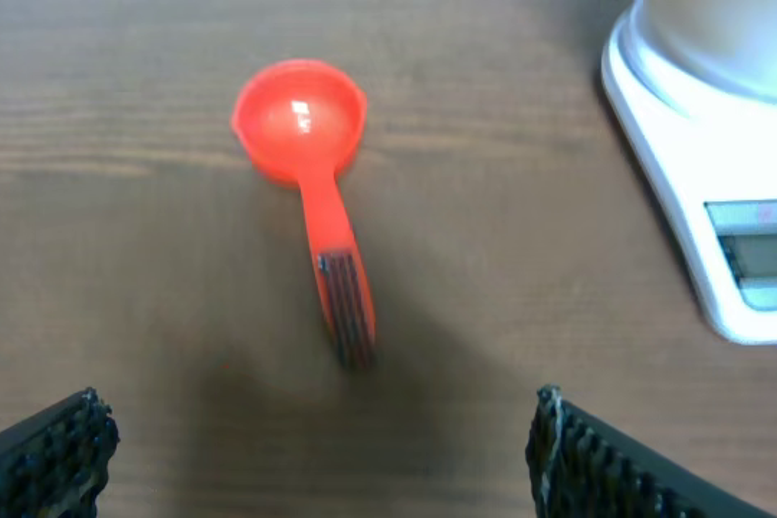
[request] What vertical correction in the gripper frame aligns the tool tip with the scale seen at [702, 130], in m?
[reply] It's 0.030 m up.
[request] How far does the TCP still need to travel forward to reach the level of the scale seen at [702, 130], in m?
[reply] About 0.158 m, forward only.
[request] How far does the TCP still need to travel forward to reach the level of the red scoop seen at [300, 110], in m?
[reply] About 0.192 m, forward only.
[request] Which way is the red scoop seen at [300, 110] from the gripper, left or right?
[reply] Should be left.
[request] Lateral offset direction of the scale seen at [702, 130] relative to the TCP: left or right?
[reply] Should be right.
